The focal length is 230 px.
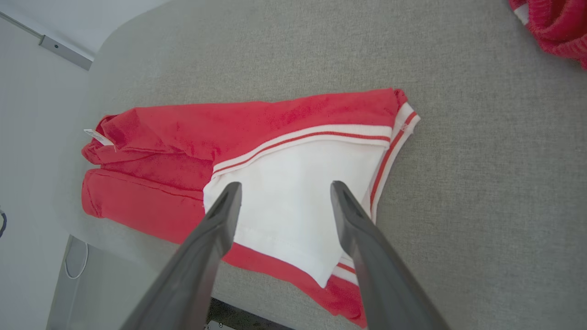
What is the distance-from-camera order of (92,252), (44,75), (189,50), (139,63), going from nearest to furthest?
1. (189,50)
2. (139,63)
3. (44,75)
4. (92,252)

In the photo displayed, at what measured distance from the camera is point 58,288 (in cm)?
85.4

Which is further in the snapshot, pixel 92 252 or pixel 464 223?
pixel 92 252

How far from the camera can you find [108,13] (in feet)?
2.204

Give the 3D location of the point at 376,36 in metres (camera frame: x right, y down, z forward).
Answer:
(0.077, -0.119, 0.206)

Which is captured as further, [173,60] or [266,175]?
[173,60]

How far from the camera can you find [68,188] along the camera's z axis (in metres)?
0.409

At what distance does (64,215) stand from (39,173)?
1.884 ft

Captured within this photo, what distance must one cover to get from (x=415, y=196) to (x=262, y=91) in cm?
18.0

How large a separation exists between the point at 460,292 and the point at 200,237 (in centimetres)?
17.3

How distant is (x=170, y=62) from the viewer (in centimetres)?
33.6

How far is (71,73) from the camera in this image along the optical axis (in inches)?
32.10

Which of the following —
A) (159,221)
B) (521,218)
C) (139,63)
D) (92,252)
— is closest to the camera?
(521,218)

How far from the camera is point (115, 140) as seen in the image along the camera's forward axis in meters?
0.300

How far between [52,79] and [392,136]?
1.150m

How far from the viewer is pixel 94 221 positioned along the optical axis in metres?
0.359

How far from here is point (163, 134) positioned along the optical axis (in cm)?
25.8

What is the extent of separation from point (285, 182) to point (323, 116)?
0.062 meters

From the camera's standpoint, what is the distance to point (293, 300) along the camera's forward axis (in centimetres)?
20.4

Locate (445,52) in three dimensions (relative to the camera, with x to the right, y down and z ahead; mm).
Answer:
(123, -91, 178)

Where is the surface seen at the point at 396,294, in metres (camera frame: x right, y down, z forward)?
(0.027, 0.034, 0.059)

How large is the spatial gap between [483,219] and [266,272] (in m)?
0.173

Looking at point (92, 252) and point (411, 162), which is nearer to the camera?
point (411, 162)
